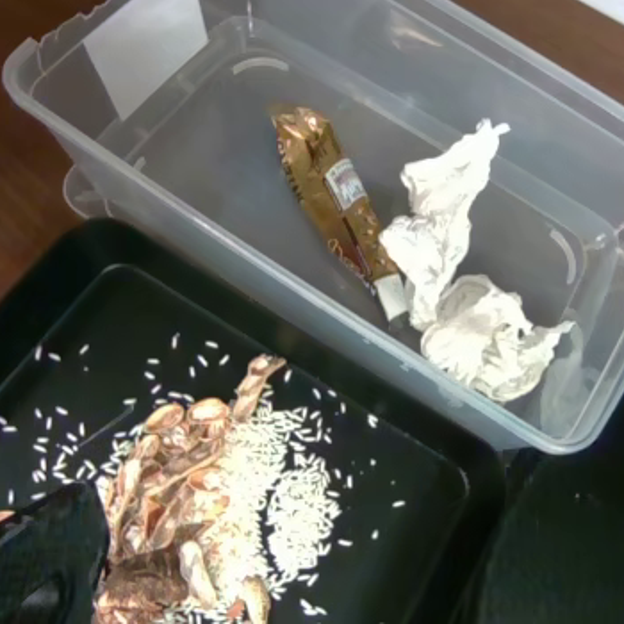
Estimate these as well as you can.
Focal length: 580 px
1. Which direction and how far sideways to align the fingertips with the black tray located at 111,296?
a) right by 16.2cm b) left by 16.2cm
b)
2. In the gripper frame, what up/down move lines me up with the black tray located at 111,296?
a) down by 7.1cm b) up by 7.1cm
a)
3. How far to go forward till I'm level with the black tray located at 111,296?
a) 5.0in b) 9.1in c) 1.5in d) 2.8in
b)
